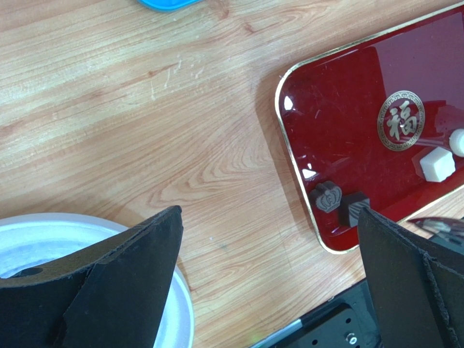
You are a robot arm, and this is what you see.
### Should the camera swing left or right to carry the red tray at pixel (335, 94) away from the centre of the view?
left

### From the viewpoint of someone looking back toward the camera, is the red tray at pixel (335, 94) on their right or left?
left

